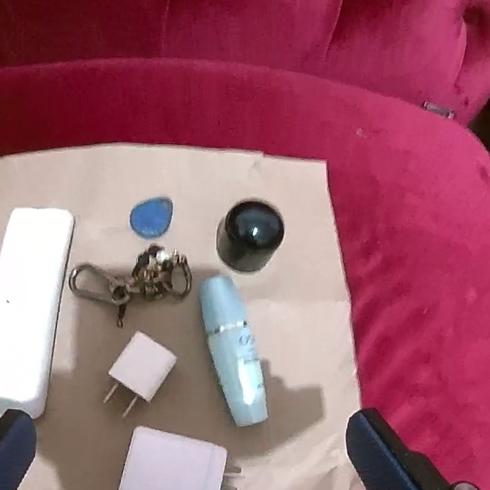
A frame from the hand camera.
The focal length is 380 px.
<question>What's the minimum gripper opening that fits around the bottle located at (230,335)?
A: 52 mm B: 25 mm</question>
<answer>B</answer>
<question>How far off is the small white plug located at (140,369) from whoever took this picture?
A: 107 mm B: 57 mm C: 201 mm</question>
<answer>C</answer>
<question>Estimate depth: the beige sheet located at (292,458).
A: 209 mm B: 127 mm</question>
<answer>A</answer>
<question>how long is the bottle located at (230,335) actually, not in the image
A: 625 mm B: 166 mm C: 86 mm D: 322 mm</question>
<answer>C</answer>
